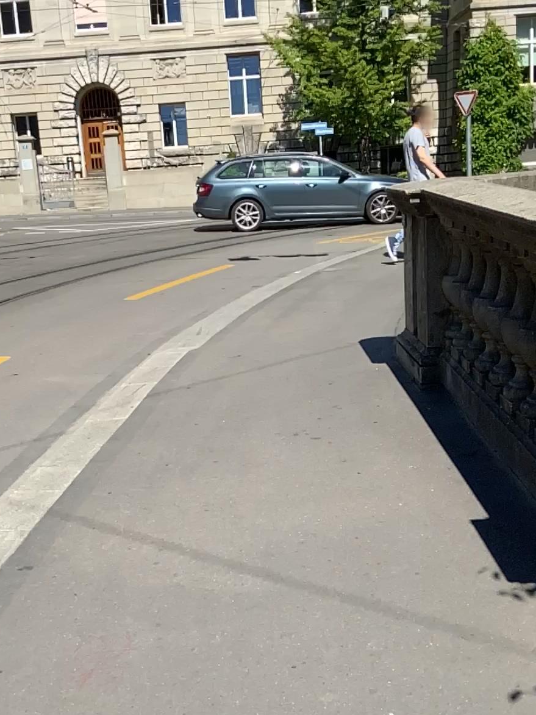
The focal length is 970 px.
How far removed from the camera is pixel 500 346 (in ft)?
13.8

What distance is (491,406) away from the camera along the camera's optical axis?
428cm

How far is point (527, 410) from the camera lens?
382 cm

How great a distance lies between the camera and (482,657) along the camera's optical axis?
255cm

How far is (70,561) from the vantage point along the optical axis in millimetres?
3391

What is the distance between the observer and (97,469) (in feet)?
14.1

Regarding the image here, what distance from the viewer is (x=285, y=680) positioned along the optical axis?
2.52 metres

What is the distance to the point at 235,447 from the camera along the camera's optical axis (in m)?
4.50

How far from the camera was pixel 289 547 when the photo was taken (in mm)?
3376

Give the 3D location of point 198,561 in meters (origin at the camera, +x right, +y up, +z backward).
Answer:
(-0.24, -0.70, -3.32)

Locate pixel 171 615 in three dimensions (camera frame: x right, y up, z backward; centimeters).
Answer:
(-30, -79, -293)

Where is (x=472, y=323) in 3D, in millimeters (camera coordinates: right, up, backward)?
(950, 154, -4573)
